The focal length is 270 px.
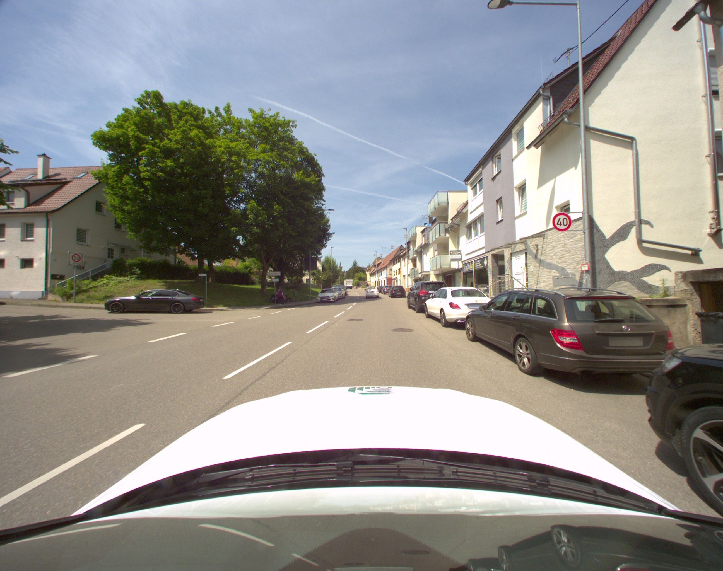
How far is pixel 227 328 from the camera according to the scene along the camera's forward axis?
10.6 m

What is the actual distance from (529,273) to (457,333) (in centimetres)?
542

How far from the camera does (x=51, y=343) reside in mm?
7967

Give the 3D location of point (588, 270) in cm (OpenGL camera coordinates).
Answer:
(668, 40, -813)

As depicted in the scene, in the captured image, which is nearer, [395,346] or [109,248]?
[395,346]

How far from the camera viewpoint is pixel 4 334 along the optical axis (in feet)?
30.3

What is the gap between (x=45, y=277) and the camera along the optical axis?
782 inches

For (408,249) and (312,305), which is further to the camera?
(408,249)

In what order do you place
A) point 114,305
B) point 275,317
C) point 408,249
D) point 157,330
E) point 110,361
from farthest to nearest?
point 408,249, point 114,305, point 275,317, point 157,330, point 110,361

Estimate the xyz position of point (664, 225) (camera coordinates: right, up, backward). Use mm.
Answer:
(9215, 1778, -8379)

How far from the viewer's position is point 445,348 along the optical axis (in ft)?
21.5

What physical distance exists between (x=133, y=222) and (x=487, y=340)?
2554 centimetres

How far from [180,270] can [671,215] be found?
3493cm

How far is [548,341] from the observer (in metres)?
4.09

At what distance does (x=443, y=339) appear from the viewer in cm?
775

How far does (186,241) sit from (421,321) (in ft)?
79.9

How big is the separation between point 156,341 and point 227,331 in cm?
203

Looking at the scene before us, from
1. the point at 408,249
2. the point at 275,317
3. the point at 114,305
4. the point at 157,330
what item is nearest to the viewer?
the point at 157,330

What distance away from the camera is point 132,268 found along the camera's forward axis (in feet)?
76.0

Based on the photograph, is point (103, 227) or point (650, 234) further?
point (103, 227)

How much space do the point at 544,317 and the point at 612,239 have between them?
656cm

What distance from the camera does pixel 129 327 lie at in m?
10.8

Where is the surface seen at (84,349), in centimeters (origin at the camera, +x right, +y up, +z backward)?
(-752, -172, -721)
